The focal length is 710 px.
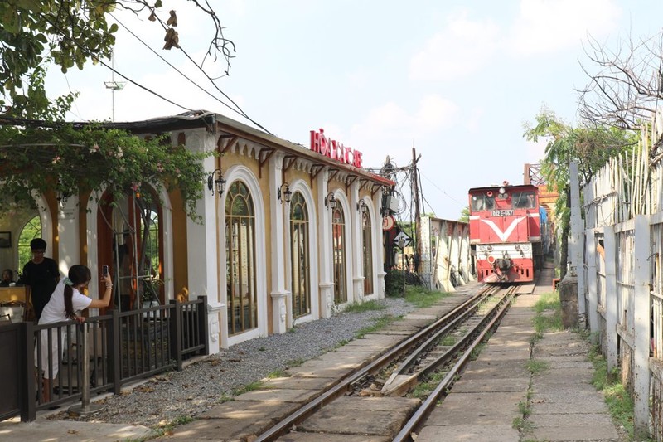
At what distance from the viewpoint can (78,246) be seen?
40.0 feet

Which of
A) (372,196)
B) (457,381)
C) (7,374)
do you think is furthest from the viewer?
(372,196)

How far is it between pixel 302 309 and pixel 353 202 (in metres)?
5.07

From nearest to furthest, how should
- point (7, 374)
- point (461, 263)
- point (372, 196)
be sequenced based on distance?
point (7, 374) < point (372, 196) < point (461, 263)

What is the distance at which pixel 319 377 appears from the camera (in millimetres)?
9867

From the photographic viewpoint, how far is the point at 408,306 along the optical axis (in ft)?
69.1

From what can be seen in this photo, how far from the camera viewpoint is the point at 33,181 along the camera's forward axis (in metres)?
10.1

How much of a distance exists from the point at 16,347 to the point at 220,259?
17.8ft

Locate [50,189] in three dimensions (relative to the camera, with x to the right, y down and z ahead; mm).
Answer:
(-4379, -490, 11062)

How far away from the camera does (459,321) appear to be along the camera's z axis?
56.9ft

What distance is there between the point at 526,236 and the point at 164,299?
17.8m

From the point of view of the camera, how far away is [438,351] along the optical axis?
13.0 m

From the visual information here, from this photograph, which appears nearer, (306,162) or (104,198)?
(104,198)

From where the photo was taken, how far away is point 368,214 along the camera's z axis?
22.5m

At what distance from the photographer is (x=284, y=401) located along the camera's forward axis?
328 inches

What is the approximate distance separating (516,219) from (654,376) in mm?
21310

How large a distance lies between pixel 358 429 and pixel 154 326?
362 centimetres

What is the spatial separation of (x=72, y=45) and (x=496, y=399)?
6.83 metres

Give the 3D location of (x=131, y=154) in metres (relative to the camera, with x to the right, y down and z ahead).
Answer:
(-2.70, -0.90, 9.60)

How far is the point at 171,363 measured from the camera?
10133 mm

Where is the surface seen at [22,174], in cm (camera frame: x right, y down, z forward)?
(-442, -66, 1017)

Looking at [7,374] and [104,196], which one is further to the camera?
[104,196]

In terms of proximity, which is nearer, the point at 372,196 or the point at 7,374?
the point at 7,374
